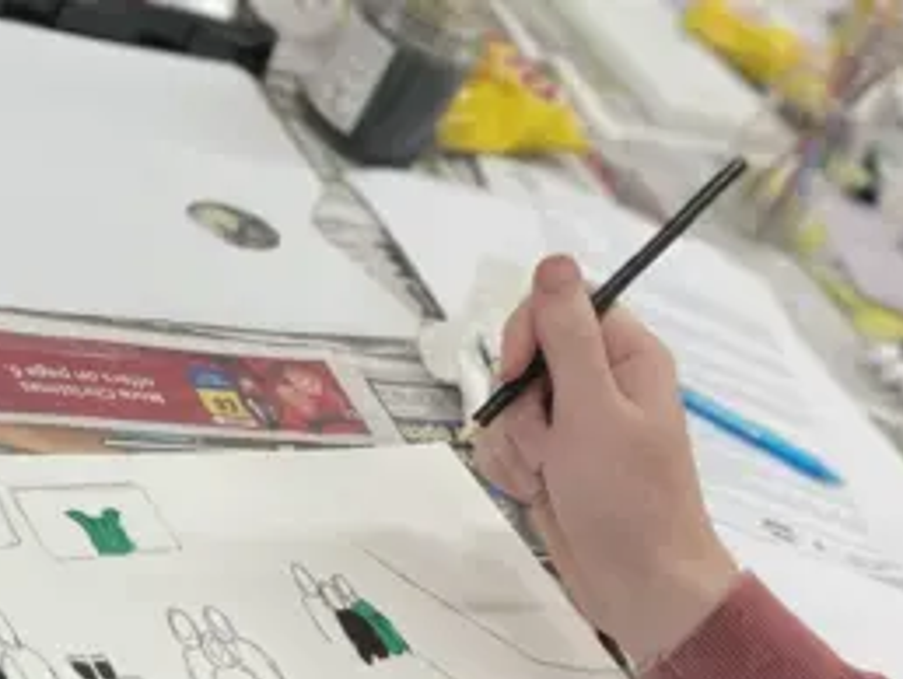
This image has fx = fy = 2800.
Estimate depth: the black pencil @ (617, 285). Measure in cm.
Answer:
102.0 centimeters.
which one is more distant the sketchbook page @ (274, 666) or the surface at (15, 253)
Answer:
The surface at (15, 253).
Can you tell how far the surface at (327, 250) is from the camera? Measure in cm.
Answer:
118.1 centimeters.
Tell me the distance from the viewpoint to the surface at (775, 666). Measure in cm.
Answer:
96.8 centimeters.
How far from the camera would you say the surface at (383, 330) is? Measure in cm.
Answer:
114.6 centimeters.
So how far is the sketchbook page @ (274, 666) from the black pencil @ (617, 285)? Measure in cm.
Answer:
20.5 centimeters.
